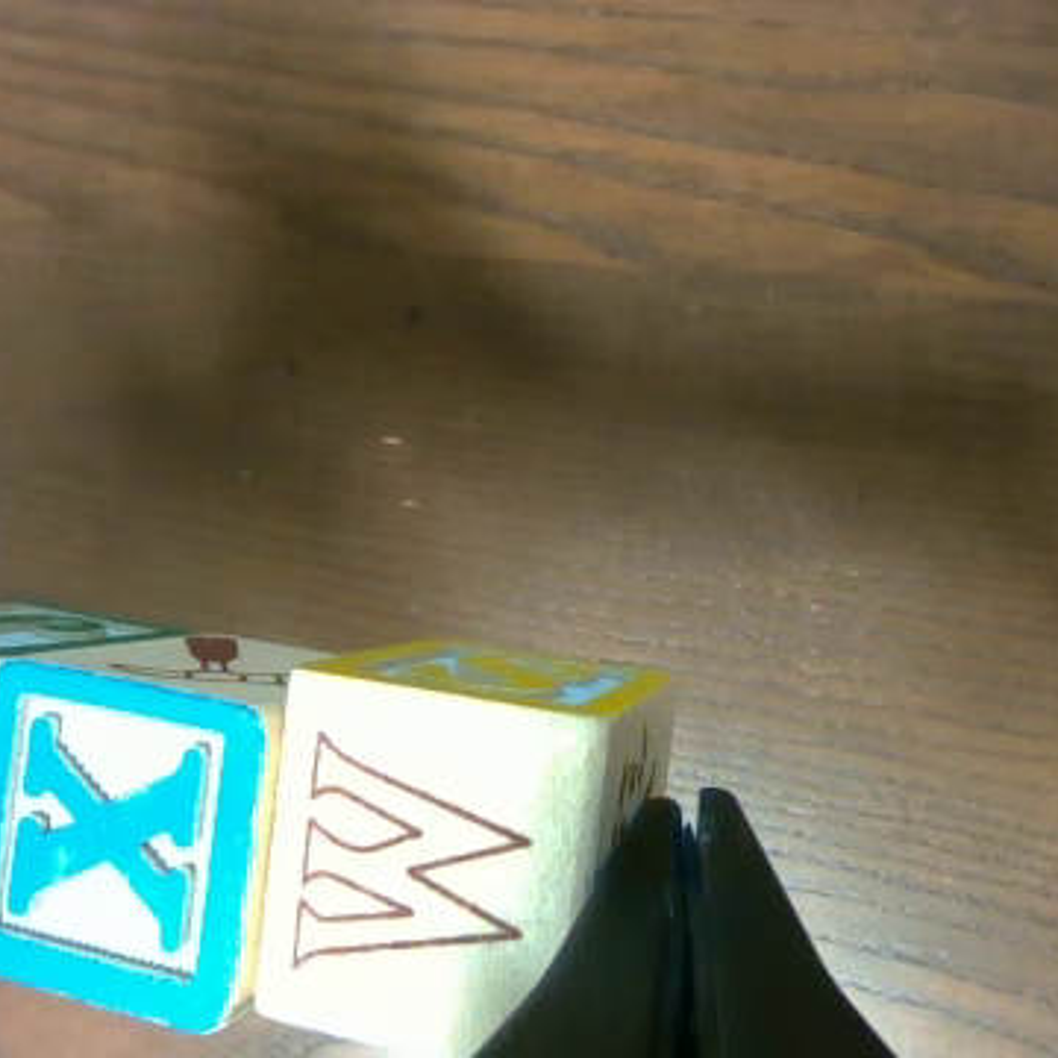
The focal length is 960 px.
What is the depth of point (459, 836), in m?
0.082
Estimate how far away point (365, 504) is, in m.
0.248
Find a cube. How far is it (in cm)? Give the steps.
Position in the image: (477, 759)
Opposite edges: (276, 829), (594, 867)
Apparent size = √((594 - 276)² + (867 - 829)²) = 320 px
Real size ≈ 2.9 cm
Depth = focal length · real size / apparent size = 960 · 2.9 / 320 = 8.7 cm
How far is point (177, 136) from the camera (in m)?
0.277
